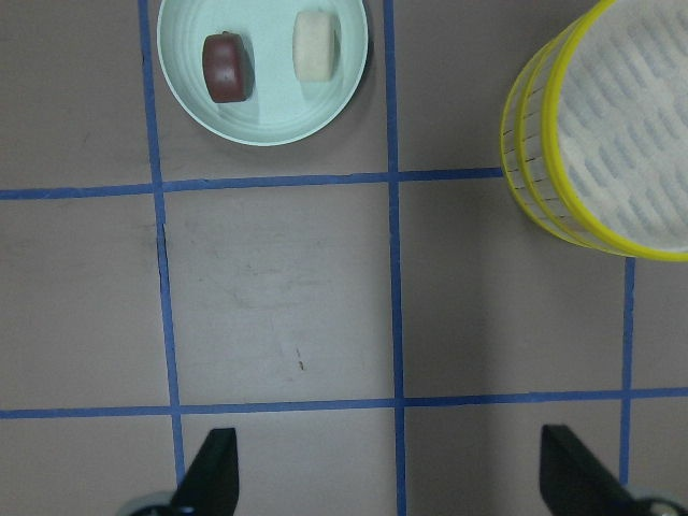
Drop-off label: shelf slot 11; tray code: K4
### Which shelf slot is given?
Slot 11

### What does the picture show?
A robot gripper is over a surface marked with a blue grid, with a pale plate holding a brown item and a cream item, and a round yellow-rimmed basket at the upper right.

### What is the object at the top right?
A round yellow-rimmed basket

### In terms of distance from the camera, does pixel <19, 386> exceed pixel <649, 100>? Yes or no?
yes

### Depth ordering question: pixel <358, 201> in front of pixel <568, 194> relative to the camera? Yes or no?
no

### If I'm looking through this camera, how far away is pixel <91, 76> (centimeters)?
Maybe 49.8 cm.

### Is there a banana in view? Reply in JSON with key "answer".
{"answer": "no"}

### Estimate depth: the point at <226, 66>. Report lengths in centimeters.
I'd say 45.8 cm.

